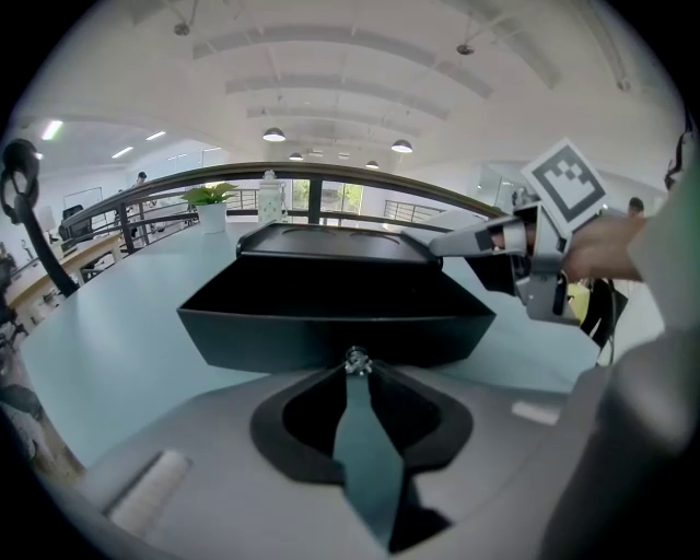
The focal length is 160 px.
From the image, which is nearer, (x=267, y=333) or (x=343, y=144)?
(x=267, y=333)

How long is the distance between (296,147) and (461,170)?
17.290 ft

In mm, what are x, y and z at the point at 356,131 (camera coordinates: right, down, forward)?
(73, -4787, 4284)

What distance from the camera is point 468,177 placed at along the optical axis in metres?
3.216

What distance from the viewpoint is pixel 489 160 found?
2.602 metres

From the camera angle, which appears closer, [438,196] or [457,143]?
[438,196]

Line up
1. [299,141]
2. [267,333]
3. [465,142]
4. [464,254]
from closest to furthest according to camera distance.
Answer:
[267,333] < [464,254] < [465,142] < [299,141]

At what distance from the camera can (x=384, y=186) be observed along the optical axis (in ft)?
2.522

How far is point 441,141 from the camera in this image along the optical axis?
349.8cm

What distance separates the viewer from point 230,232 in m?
0.479

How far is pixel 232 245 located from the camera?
0.371 m

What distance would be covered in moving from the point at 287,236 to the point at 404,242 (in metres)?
0.170

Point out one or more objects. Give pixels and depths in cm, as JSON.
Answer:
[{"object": "drawer", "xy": [328, 328], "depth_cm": 10.9}]

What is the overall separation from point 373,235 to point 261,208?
409 millimetres

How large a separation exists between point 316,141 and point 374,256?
6.588 m

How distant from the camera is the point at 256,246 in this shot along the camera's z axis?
166mm

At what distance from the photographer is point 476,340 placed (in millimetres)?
137

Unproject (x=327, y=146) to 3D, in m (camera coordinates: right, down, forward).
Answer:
(-0.913, -4.658, 4.794)
